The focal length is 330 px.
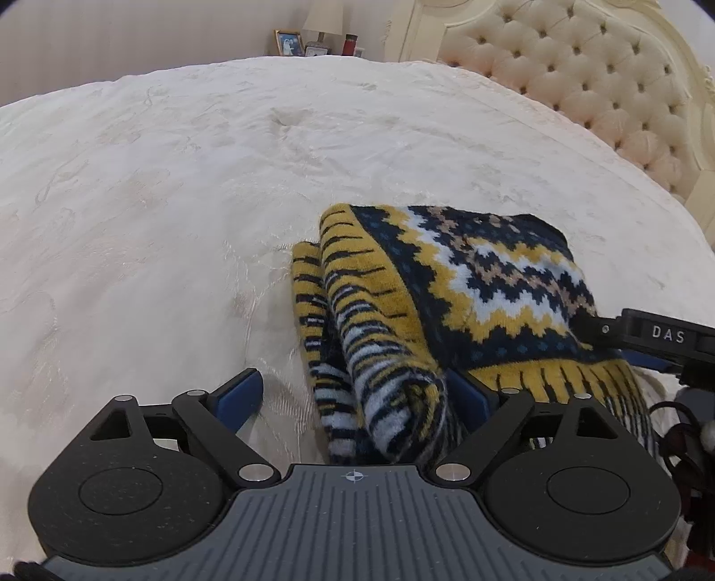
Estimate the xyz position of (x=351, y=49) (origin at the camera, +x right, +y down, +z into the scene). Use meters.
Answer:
(-0.015, -1.173, 1.231)

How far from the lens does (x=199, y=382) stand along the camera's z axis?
5.20 inches

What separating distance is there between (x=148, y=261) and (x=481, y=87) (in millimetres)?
1049

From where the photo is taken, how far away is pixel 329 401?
130 millimetres

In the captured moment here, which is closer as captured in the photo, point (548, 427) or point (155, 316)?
point (548, 427)

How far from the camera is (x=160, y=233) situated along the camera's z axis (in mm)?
184

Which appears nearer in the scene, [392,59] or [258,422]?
[258,422]

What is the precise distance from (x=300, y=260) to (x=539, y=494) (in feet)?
0.52

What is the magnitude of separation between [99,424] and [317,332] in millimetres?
101

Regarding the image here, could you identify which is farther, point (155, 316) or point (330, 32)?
point (330, 32)

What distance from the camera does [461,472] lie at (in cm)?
6.0

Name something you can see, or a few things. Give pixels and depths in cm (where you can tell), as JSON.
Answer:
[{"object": "small knitted sweater", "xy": [447, 286]}, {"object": "cream bedspread", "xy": [179, 201], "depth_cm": 20.9}]

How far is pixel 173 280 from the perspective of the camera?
164 millimetres

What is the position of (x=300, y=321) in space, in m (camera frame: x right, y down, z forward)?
(-0.026, 0.010, 0.158)

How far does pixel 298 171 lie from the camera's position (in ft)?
0.89

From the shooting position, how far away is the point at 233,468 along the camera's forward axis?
62mm

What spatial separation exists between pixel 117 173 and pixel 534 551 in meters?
0.33

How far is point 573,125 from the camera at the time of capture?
0.80 metres
